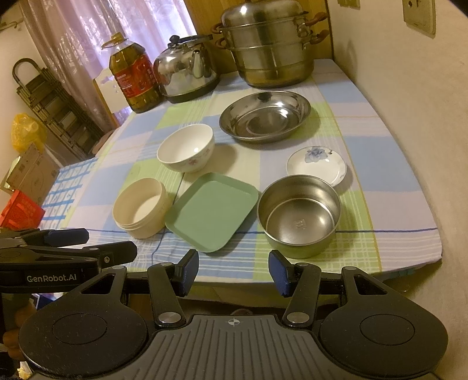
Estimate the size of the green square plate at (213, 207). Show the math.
Actual size ≈ 13.9 cm
Opposite edges: (187, 241), (233, 178)
Apparent size = √((233 - 187)² + (241 - 178)²) = 78 px
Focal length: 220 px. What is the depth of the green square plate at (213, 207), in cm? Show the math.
Depth = focal length × actual size / apparent size = 220 × 13.9 / 78 = 39.2 cm
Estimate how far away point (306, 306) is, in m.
0.063
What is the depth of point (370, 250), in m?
0.256
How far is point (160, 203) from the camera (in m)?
0.371
